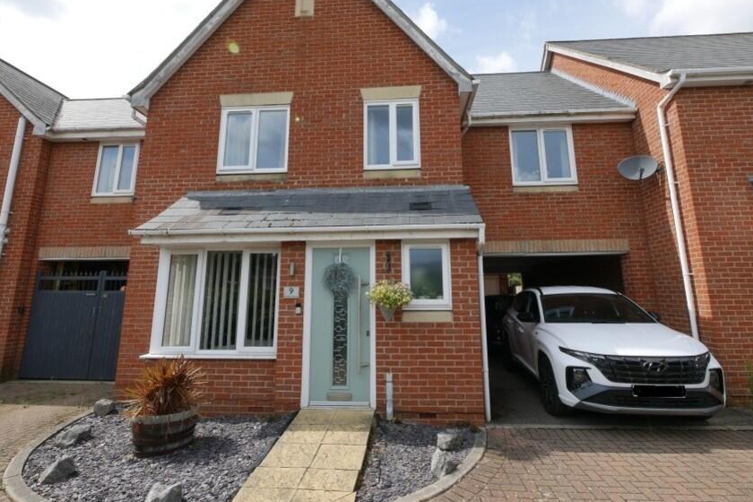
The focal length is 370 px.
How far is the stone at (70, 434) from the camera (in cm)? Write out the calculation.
Edges: (55, 444), (92, 427)
Real span ≈ 43.8 cm
Span in pixels = √((92 - 55)² + (444 - 427)²) = 41 px
Distance from the camera = focal length × real span / span in pixels = 370 × 43.8 / 41 = 395.3 cm
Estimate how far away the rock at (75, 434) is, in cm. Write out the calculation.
Edges: (54, 438), (92, 432)
Real span ≈ 41.6 cm
Span in pixels = √((92 - 54)² + (438 - 432)²) = 38 px
Distance from the camera = focal length × real span / span in pixels = 370 × 41.6 / 38 = 405.1 cm
